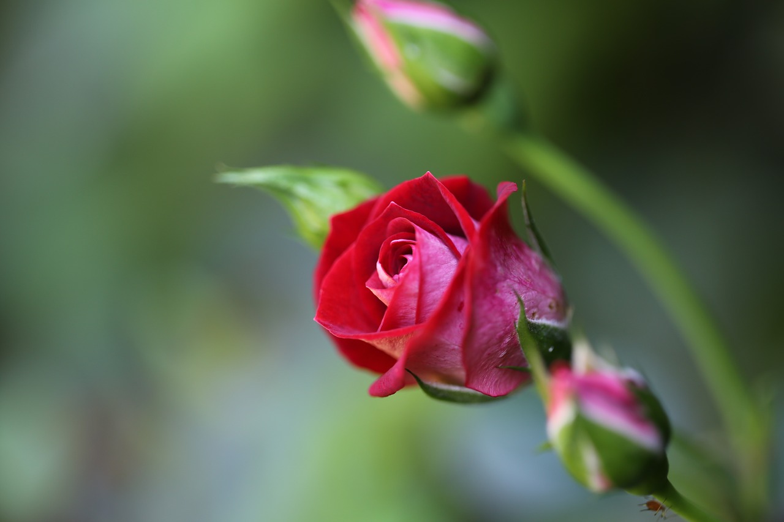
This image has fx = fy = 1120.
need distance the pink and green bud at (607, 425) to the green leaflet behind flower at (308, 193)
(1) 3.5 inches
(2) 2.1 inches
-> (2)
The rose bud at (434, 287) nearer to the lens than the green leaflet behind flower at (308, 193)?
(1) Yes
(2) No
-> (1)
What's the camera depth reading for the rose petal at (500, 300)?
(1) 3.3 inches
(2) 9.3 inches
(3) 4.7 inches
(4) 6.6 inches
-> (3)
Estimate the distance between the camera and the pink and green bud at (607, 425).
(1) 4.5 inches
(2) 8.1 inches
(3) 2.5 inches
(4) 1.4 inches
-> (1)
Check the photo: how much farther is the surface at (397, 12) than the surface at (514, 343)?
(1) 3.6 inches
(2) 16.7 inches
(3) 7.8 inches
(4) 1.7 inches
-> (4)
